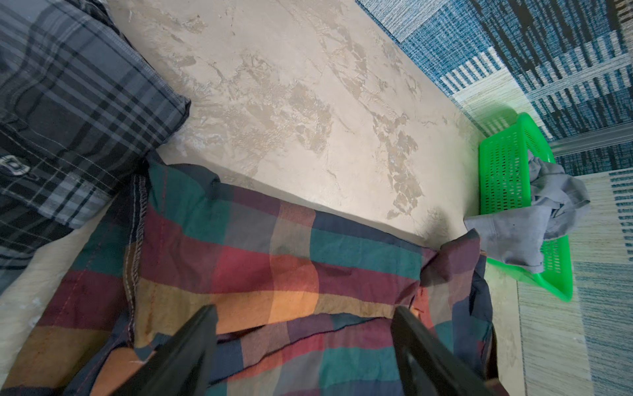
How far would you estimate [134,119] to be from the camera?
0.527ft

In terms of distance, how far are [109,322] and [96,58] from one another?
0.567ft

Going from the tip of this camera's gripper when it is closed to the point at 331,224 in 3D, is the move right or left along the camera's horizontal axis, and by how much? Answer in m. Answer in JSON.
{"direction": "right", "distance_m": 0.035}

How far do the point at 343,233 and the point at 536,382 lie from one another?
70.5 centimetres

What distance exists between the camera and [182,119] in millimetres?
193

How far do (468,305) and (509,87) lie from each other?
1.580 ft

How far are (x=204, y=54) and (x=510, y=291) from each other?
81.0cm

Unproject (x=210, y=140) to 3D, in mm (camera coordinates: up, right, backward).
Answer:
(49, -96, -229)

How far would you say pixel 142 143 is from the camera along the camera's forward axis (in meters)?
0.17

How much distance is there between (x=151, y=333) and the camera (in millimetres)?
126

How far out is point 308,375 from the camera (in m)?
0.22

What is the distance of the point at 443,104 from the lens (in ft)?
1.72

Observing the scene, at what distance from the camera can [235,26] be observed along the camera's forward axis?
0.869ft

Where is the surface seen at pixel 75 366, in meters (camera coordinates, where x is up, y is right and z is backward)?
(-0.111, -0.153, -0.149)

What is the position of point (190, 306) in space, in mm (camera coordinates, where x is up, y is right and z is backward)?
(-74, -78, -152)

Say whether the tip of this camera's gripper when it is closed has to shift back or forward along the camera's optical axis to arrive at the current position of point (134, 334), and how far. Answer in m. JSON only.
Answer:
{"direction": "forward", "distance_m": 0.030}

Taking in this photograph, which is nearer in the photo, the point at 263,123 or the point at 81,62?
the point at 81,62

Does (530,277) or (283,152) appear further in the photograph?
(530,277)

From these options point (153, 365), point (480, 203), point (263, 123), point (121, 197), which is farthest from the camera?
point (480, 203)

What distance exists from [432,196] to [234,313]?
0.41 metres

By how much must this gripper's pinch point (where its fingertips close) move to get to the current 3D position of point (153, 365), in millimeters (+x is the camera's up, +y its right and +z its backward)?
(5, -41, 32)

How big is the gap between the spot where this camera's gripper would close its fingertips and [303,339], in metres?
0.16

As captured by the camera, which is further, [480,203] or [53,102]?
[480,203]

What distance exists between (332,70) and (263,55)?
113 millimetres

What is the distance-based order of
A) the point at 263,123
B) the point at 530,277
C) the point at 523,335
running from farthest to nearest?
the point at 523,335 → the point at 530,277 → the point at 263,123

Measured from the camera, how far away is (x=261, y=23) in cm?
28.5

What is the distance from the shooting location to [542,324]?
0.57m
